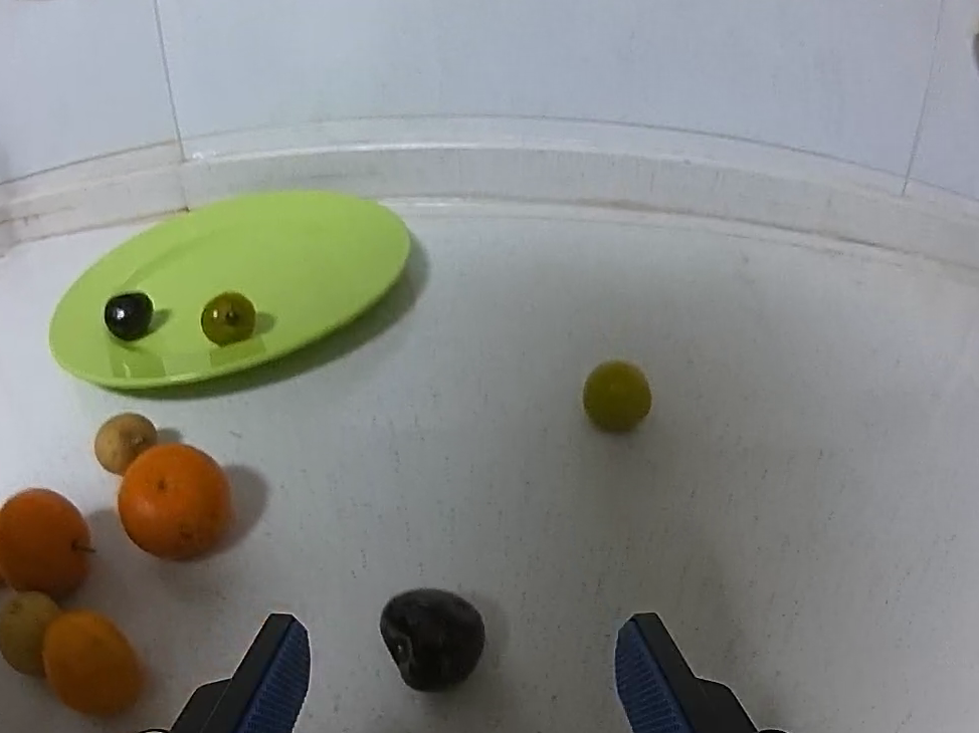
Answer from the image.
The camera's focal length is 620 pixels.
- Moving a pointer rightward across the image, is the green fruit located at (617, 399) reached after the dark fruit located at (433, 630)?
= yes
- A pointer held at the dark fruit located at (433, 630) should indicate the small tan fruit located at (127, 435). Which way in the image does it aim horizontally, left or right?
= left
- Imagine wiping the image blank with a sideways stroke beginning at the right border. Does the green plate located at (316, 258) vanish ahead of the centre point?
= no
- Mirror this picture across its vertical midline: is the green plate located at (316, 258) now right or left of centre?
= right
